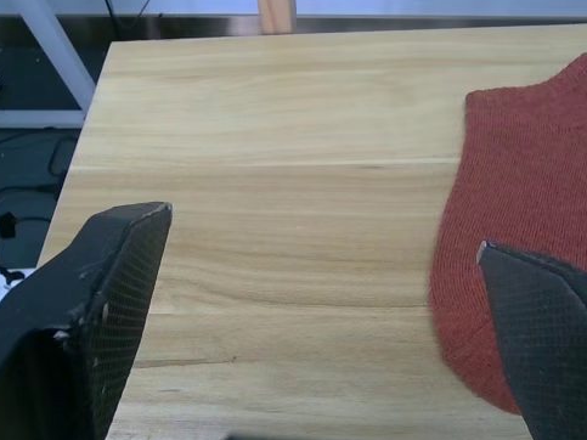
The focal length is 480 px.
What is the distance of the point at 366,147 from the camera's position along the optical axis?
28.2 cm

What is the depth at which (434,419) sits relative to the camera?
0.657 feet

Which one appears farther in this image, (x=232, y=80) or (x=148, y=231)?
(x=232, y=80)

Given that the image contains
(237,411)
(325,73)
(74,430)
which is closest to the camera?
(74,430)

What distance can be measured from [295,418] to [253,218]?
10.9 centimetres

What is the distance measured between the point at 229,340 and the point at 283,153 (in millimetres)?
116

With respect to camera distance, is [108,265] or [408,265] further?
[408,265]

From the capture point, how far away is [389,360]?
21.6cm

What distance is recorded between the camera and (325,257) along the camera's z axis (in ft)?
0.81

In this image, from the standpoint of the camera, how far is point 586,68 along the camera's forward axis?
279 millimetres

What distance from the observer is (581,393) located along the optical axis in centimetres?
6.9

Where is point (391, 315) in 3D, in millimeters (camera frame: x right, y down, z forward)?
(46, 44, 226)

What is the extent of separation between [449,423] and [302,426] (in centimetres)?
6.2

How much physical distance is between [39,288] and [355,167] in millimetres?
226

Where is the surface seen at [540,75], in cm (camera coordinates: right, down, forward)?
(15.3, -8.9, 29.3)

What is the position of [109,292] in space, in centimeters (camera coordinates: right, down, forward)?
(-2.5, 1.0, 6.7)

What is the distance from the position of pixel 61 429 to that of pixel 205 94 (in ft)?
0.95

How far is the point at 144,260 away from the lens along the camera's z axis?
8.3cm

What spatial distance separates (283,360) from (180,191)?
12.6cm

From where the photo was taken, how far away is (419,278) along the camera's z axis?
0.23 meters

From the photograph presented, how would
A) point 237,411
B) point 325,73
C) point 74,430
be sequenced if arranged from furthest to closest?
point 325,73, point 237,411, point 74,430

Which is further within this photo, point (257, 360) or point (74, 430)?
point (257, 360)

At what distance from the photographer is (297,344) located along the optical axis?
0.23 meters
